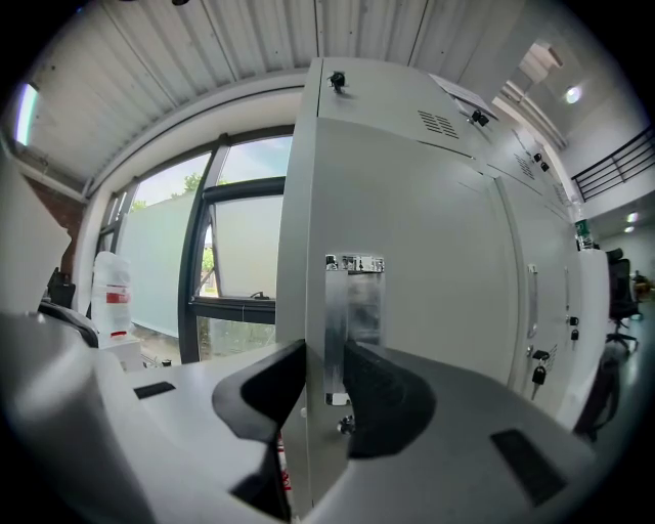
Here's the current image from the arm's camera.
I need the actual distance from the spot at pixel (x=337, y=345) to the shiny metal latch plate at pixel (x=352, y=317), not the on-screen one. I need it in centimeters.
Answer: Close to 2.3 cm.
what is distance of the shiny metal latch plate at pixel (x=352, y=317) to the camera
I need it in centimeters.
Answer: I'd estimate 10.9 cm.
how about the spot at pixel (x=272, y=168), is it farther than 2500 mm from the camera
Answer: no
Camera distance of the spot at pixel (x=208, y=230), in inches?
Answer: About 39.9 in from the camera.
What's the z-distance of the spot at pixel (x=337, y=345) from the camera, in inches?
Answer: 4.1 in.
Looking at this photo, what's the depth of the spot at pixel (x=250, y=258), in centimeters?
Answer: I'd say 105.3 cm.
